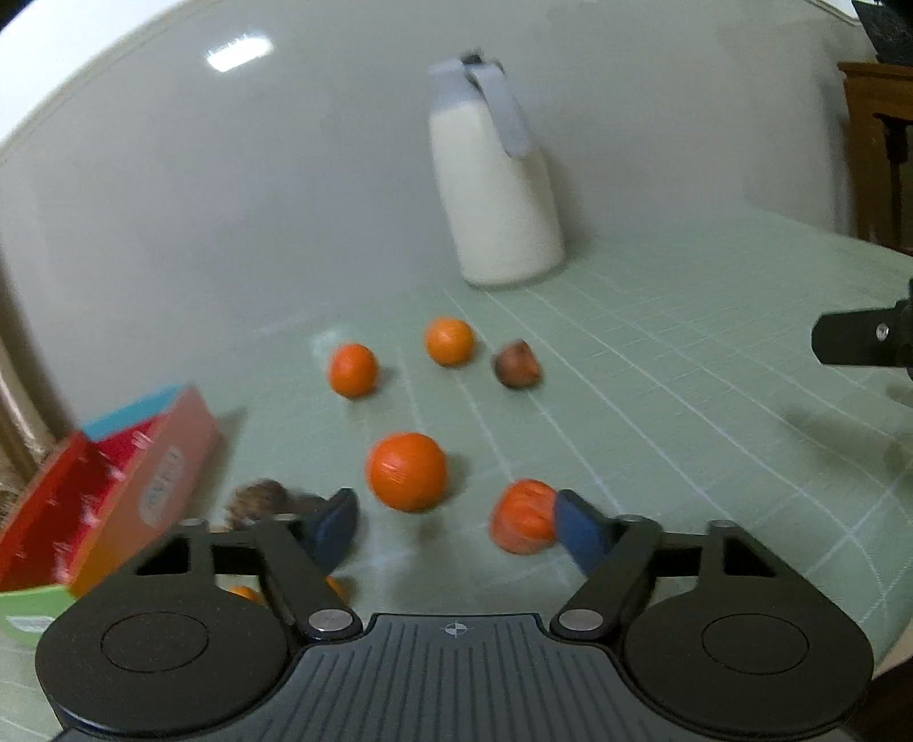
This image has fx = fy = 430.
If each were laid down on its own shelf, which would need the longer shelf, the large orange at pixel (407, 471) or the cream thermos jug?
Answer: The cream thermos jug.
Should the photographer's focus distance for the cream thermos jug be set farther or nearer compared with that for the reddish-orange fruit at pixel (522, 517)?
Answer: Farther.
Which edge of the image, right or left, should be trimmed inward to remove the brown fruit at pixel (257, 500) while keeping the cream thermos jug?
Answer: Left.
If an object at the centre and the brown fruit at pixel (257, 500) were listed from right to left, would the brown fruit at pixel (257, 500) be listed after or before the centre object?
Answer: After.
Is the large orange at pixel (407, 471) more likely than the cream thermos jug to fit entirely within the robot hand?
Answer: Yes.
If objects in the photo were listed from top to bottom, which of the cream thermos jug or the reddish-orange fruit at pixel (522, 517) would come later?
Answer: The reddish-orange fruit.
